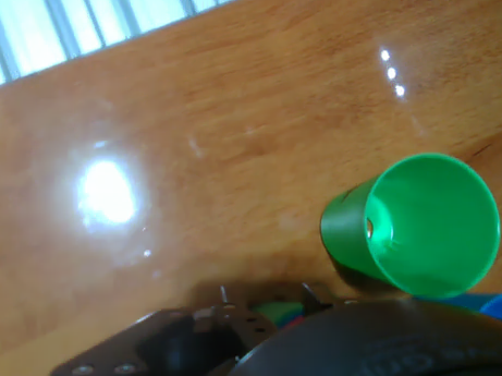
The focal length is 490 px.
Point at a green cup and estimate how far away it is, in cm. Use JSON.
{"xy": [412, 225], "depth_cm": 33.9}
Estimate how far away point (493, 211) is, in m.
0.270
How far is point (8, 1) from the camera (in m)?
0.355
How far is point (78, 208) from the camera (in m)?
0.340
